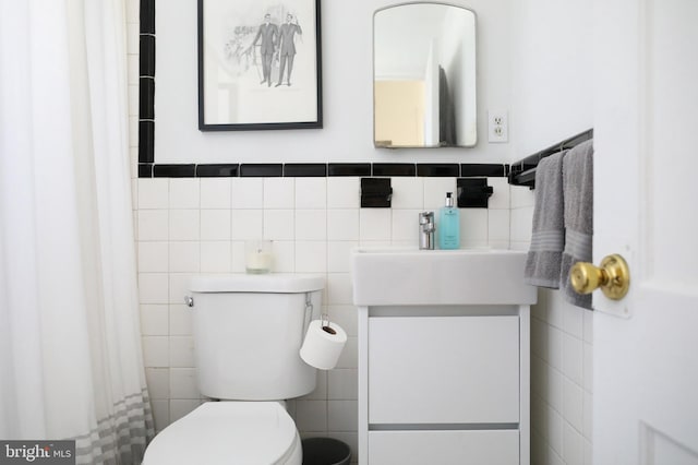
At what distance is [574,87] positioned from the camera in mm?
1270

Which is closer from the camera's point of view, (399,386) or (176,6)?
(399,386)

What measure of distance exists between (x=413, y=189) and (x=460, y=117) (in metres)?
0.32

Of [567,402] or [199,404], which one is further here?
[199,404]

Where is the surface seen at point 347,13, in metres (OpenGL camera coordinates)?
(-0.01, 0.83, -1.79)

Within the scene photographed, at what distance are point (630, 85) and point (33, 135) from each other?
51.3 inches

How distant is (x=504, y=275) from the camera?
1.33 meters

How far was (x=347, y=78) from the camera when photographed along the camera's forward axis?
1.79m

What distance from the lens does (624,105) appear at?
0.55 metres

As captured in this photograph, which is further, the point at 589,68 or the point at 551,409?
the point at 551,409

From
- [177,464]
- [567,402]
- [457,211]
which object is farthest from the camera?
[457,211]

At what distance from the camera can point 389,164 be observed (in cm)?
178

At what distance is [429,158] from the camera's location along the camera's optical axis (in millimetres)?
1796

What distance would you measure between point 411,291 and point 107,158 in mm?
1133

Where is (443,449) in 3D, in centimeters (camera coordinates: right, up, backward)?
(27, -62, -136)

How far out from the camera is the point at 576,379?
1266 millimetres

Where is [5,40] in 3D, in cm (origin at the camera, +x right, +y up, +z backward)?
(-82, 46, -113)

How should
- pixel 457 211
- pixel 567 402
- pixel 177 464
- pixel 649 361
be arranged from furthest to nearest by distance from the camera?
pixel 457 211
pixel 567 402
pixel 177 464
pixel 649 361

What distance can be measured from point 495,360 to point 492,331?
0.09 metres

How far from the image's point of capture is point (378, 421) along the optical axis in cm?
137

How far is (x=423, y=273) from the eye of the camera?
1330 millimetres

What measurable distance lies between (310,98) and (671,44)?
1.41 meters

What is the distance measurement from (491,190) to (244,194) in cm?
92
